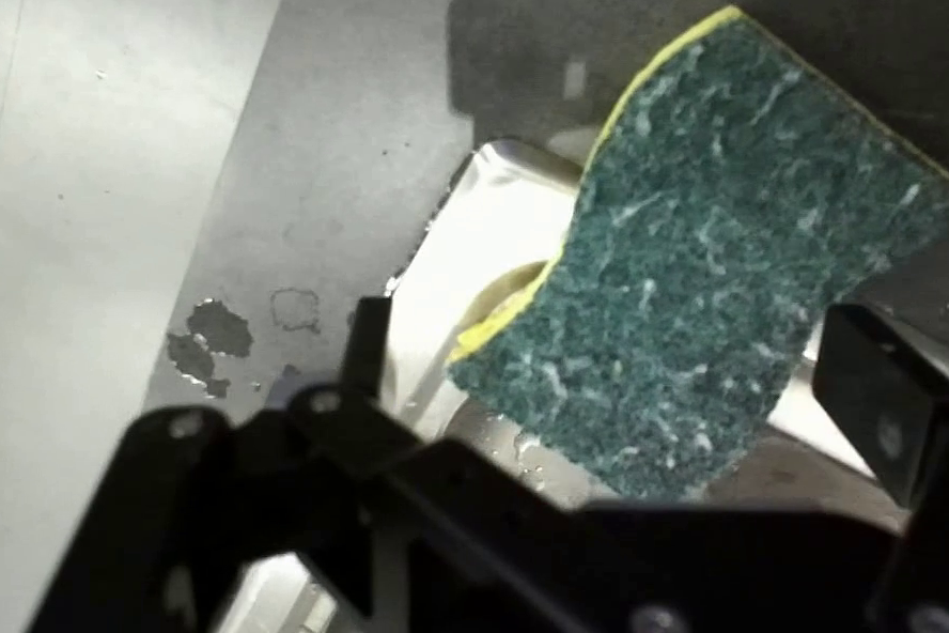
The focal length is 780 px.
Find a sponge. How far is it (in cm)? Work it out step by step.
Pixel: (701, 269)
Endpoints: (566, 457), (847, 96)
Apparent span = √((847 − 566)² + (457 − 96)²) = 457 px
Physical span ≈ 10.6 cm
Depth = focal length × physical span / apparent span = 780 × 10.6 / 457 = 18.1 cm
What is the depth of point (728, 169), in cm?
16.8
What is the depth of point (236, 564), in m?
0.114
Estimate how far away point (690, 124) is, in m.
0.167
